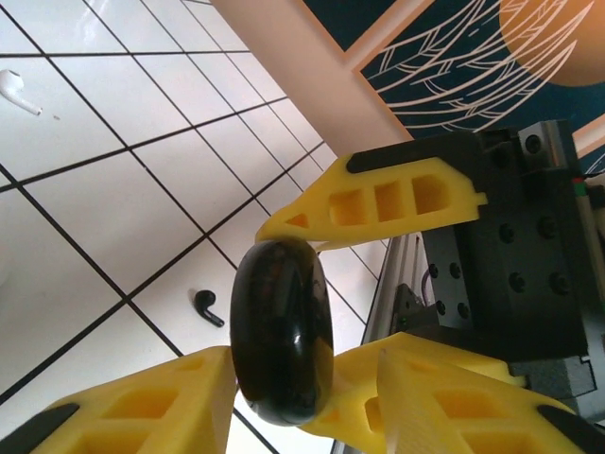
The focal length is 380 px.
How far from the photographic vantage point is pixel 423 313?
46.9 cm

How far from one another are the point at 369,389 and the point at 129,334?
0.186 m

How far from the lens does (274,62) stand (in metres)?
0.698

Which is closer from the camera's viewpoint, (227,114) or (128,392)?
(128,392)

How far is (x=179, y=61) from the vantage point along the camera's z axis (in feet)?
1.505

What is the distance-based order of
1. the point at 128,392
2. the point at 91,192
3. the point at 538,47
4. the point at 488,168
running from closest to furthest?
the point at 128,392 → the point at 488,168 → the point at 91,192 → the point at 538,47

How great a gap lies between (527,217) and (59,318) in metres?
0.237

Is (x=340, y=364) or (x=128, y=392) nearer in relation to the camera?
(x=128, y=392)

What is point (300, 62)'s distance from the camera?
686 mm

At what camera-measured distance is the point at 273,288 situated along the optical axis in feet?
0.278

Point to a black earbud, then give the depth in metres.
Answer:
(205,303), 0.283 metres

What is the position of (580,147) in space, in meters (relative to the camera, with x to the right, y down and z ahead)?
(0.458, -0.134, 0.605)

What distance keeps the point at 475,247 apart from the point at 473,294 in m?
0.018

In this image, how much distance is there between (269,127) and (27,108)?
0.316 metres

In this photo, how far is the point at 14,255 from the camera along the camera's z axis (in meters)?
0.214

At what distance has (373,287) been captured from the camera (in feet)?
1.665

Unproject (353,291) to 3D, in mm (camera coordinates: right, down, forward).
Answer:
(64, 77, 461)

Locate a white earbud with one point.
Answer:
(12, 89)

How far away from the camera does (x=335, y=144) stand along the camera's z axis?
2.395ft
